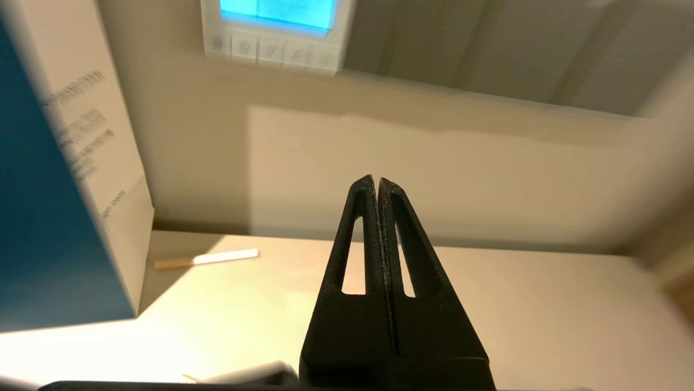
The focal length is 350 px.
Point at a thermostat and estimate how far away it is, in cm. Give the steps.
Pixel: (278, 24)
Edge pixels: (204, 36), (348, 36)
Span in pixels = 348 − 204 = 144 px
Physical span ≈ 9.0 cm
Depth = focal length × physical span / span in pixels = 350 × 9.0 / 144 = 21.9 cm
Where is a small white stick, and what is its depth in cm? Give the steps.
Pixel: (217, 258)
Edge pixels: (154, 266), (258, 252)
Span in pixels = √((258 − 154)² + (266 − 252)²) = 105 px
Physical span ≈ 8.8 cm
Depth = focal length × physical span / span in pixels = 350 × 8.8 / 105 = 29.3 cm
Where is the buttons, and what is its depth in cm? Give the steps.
Pixel: (271, 51)
Edge pixels: (269, 65), (272, 37)
Span in pixels = √((272 − 269)² + (65 − 37)²) = 28 px
Physical span ≈ 1.7 cm
Depth = focal length × physical span / span in pixels = 350 × 1.7 / 28 = 21.2 cm
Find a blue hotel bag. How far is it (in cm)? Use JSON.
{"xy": [54, 180], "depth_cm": 17.0}
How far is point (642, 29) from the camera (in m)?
0.245
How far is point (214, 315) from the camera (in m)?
0.284
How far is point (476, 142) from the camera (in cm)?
32.3
